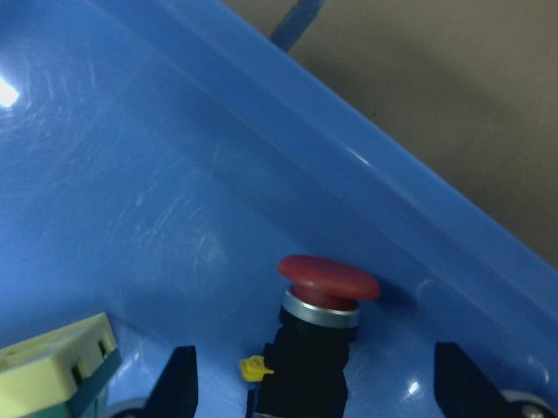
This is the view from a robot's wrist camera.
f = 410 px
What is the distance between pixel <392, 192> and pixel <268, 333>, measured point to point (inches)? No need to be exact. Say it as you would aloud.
Three inches.

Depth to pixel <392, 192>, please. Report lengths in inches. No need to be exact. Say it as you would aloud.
Six inches.

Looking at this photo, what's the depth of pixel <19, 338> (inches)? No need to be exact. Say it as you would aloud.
Seven inches.

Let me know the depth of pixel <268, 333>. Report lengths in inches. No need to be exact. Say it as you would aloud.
Seven inches.

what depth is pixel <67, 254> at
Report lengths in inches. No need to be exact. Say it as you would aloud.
Seven inches.

